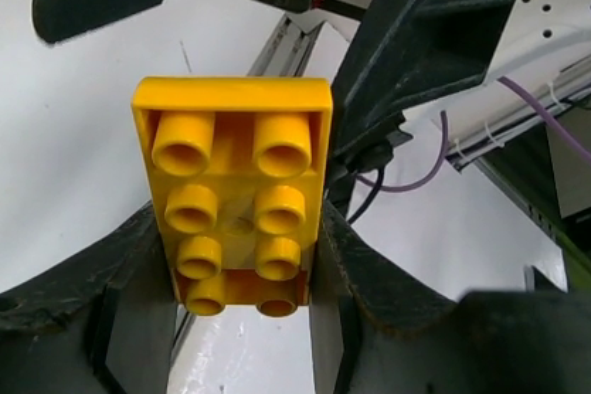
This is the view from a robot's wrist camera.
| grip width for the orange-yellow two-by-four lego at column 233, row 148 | 0.032 m. |
